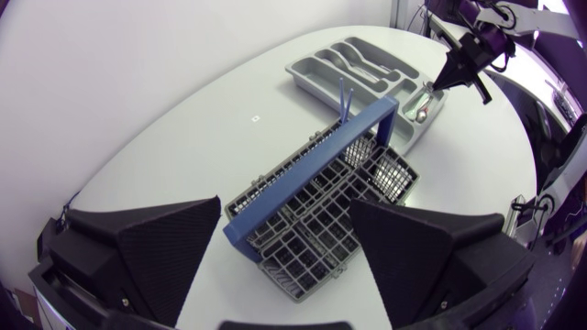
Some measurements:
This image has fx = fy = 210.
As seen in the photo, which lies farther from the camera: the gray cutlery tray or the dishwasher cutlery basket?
the gray cutlery tray

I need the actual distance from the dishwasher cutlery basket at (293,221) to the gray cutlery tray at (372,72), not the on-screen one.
0.485 m

